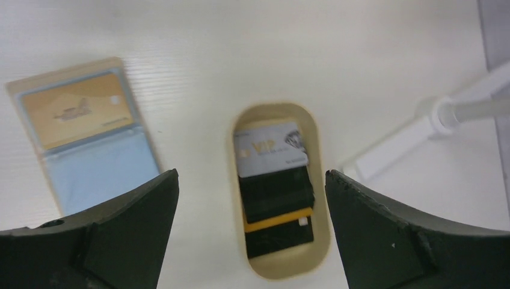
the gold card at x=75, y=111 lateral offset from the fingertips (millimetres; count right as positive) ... -176
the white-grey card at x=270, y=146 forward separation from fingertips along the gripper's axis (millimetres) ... 111
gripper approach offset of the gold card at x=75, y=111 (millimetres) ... 107
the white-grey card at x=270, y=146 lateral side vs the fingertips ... right
